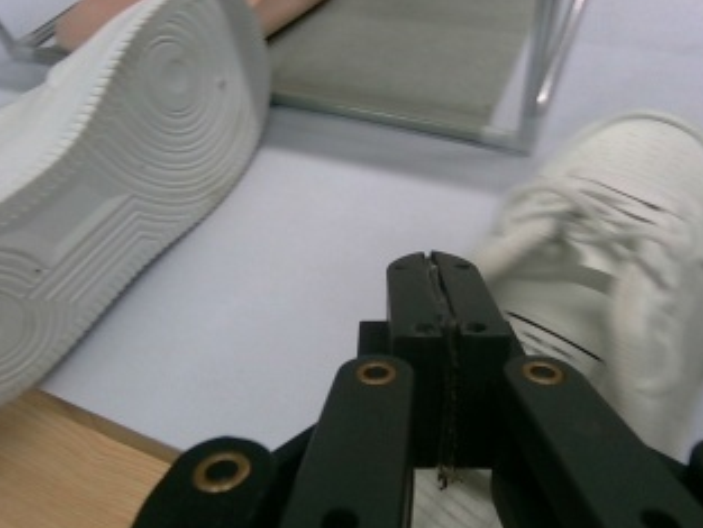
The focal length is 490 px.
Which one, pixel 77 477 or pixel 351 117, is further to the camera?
pixel 351 117

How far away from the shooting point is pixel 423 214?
0.290m

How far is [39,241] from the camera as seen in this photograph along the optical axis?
9.27 inches

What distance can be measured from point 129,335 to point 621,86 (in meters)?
0.353

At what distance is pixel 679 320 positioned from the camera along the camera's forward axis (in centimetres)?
15.6

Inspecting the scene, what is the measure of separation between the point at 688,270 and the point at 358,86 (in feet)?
0.900

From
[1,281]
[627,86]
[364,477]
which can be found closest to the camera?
[364,477]

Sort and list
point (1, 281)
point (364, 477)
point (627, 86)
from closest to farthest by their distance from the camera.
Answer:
point (364, 477) → point (1, 281) → point (627, 86)

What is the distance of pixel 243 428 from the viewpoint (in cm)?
23.1

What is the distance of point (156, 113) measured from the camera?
0.879 ft

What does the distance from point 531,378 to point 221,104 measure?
0.280m

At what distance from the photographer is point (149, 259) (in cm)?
28.9

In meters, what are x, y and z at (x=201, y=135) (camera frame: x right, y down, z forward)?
(-0.088, -0.076, 0.295)

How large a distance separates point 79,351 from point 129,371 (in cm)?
3.4

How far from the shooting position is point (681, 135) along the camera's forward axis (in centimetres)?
19.2

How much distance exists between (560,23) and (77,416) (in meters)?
0.426

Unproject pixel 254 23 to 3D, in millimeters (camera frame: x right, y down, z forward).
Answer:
(-62, -155, 319)

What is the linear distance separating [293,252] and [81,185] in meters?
0.110

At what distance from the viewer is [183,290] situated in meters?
0.284

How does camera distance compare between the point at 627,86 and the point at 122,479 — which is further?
the point at 627,86

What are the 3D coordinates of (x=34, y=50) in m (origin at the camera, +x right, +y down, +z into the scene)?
(-0.296, -0.200, 0.476)

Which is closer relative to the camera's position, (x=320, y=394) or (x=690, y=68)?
(x=320, y=394)

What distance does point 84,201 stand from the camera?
0.248 m
